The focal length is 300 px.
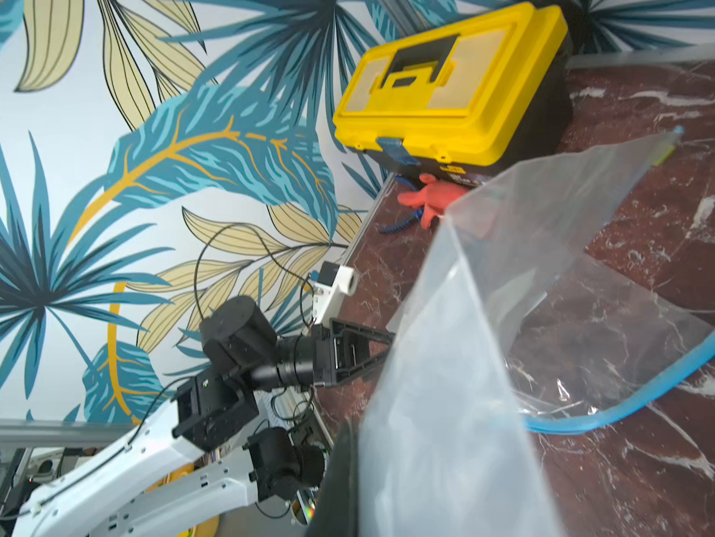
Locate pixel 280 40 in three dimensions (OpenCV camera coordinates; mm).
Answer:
(-137, -380, 531)

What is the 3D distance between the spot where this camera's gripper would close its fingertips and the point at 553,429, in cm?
34.0

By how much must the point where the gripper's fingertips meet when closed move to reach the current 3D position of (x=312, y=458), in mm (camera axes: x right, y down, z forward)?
(-78, 259, 434)

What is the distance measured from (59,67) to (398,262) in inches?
22.90

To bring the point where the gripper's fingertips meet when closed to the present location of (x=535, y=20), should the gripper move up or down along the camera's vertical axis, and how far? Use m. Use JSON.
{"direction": "up", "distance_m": 0.300}

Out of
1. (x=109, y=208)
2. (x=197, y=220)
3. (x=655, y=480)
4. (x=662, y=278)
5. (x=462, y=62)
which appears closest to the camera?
(x=655, y=480)

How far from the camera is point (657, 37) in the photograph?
1.303 feet

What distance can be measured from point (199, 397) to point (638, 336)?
0.488 meters

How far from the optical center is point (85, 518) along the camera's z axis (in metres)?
0.323

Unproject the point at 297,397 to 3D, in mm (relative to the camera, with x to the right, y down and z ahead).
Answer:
(-134, 267, 674)

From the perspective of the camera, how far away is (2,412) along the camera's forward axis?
539 mm

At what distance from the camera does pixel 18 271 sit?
0.471m

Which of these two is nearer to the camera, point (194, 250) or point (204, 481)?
point (204, 481)

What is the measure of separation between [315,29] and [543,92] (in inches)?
16.47

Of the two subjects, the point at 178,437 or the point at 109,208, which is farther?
the point at 109,208

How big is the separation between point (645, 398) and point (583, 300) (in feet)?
0.353

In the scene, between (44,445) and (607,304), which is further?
(44,445)

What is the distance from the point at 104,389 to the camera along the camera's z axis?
2.032 feet

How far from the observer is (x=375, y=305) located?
0.601m

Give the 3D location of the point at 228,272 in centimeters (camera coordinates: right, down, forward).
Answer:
(-28.3, 0.7, 65.3)

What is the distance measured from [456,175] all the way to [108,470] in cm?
57.8

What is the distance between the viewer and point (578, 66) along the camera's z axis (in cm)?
47.1

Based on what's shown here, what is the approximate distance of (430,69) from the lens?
16.47 inches

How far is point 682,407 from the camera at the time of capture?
29.1 cm

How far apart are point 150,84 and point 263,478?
1.926 ft

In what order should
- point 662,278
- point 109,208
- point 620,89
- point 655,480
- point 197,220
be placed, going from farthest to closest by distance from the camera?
point 197,220
point 109,208
point 620,89
point 662,278
point 655,480

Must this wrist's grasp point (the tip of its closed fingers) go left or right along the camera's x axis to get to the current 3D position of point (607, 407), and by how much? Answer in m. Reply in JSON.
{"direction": "right", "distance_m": 0.267}
